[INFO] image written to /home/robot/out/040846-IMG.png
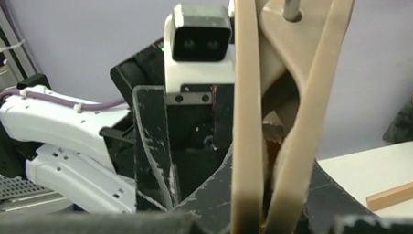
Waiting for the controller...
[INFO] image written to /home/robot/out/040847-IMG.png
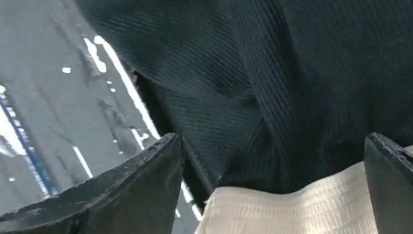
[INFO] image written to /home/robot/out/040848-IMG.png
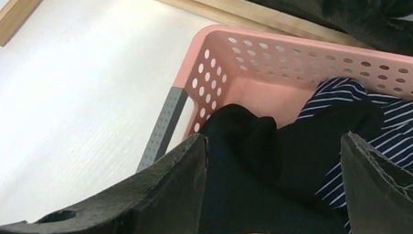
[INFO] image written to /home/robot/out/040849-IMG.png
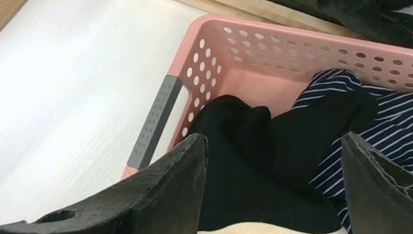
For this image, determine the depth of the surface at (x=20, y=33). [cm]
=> 51.5 cm
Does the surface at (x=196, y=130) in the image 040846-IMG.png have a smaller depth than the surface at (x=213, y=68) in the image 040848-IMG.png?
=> yes
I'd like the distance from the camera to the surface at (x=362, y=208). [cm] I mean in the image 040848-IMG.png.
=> 10.7 cm
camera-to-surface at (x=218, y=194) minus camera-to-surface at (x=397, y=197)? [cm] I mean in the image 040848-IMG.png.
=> 21.1 cm
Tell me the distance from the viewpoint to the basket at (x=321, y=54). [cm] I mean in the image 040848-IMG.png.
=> 31.6 cm
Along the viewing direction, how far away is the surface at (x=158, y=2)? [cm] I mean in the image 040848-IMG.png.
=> 48.5 cm
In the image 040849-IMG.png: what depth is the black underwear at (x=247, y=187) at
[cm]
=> 27.2 cm
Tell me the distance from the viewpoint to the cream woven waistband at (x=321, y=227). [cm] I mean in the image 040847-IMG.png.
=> 13.6 cm
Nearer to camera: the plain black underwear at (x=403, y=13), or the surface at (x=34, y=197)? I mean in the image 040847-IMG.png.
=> the plain black underwear at (x=403, y=13)
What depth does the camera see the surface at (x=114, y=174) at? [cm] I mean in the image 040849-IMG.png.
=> 40.8 cm
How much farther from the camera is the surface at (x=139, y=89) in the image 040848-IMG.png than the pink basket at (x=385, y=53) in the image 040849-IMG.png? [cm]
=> 15.6 cm
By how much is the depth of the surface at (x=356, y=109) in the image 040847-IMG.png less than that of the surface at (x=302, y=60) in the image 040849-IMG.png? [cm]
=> 21.2 cm
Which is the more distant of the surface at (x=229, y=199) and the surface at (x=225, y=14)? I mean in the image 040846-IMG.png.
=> the surface at (x=225, y=14)
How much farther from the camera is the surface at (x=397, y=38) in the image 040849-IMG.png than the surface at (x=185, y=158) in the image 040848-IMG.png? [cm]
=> 17.9 cm
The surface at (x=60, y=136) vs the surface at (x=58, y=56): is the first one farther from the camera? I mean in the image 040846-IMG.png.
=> no
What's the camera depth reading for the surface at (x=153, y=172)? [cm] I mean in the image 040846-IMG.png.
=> 28.6 cm
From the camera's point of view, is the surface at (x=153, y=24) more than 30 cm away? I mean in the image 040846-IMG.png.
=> yes
